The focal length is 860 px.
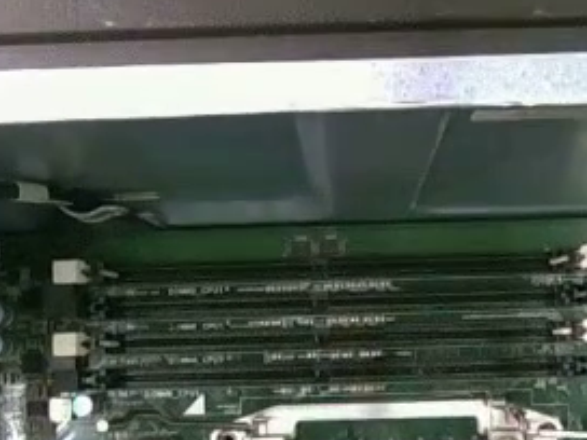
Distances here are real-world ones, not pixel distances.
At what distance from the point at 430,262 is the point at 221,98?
0.152 m

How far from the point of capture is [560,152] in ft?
0.593

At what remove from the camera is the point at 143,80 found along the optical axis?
11.0 centimetres

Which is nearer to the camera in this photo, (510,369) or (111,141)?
(111,141)

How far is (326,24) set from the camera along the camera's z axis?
0.108 m

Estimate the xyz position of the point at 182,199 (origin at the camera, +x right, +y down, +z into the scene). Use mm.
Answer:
(-29, -5, 227)

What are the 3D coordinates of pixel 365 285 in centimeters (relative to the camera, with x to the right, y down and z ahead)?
(2.1, 2.0, 25.2)

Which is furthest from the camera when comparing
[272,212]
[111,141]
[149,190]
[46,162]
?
[272,212]

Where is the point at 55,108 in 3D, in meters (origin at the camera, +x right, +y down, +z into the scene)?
(-0.030, -0.014, 0.111)

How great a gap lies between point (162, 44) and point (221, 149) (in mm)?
62

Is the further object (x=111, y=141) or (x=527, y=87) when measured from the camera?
(x=111, y=141)

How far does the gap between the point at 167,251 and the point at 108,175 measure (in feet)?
0.201

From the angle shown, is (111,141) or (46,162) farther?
(46,162)

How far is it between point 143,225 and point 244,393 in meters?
0.058

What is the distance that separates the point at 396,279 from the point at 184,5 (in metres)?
0.155

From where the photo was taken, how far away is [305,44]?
109 mm

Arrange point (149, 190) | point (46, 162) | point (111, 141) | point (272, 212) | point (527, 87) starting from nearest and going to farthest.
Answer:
1. point (527, 87)
2. point (111, 141)
3. point (46, 162)
4. point (149, 190)
5. point (272, 212)

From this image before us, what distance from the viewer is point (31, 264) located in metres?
0.262

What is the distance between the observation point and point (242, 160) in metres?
0.182

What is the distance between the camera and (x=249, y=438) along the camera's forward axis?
0.244m

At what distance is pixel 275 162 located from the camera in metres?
0.182

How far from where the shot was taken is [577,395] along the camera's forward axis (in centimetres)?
24.4

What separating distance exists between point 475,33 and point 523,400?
0.163 metres
